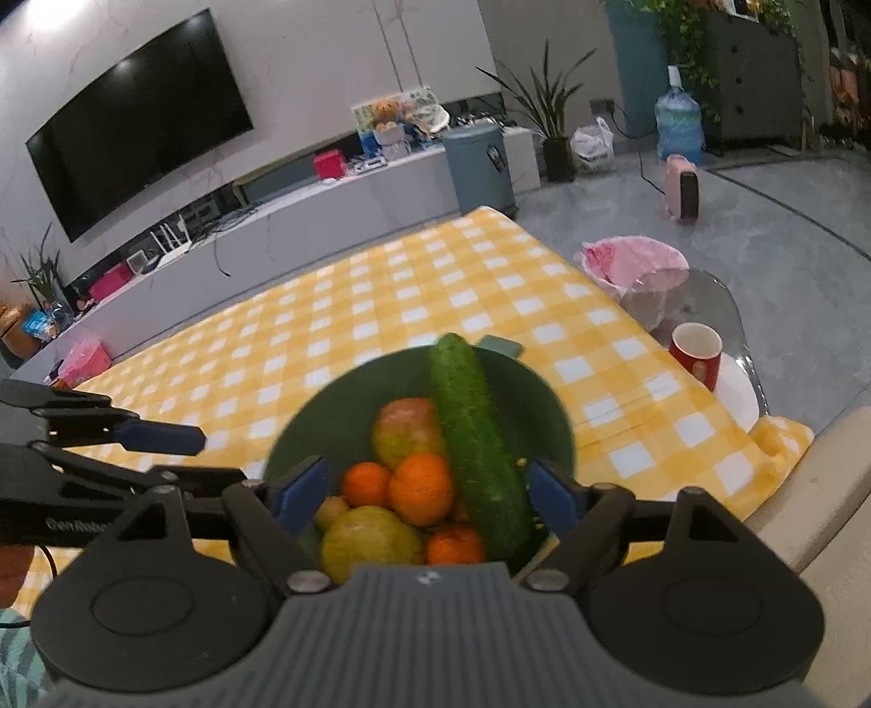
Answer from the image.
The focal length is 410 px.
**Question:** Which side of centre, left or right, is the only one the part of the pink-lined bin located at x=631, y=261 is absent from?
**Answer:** Left

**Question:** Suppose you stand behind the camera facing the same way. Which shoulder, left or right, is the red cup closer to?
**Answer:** Right

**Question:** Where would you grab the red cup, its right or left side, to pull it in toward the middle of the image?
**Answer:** Left

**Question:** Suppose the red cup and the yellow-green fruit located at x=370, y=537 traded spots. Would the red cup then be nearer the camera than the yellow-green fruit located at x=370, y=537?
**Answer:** Yes

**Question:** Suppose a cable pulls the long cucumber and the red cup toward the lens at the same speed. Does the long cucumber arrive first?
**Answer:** Yes

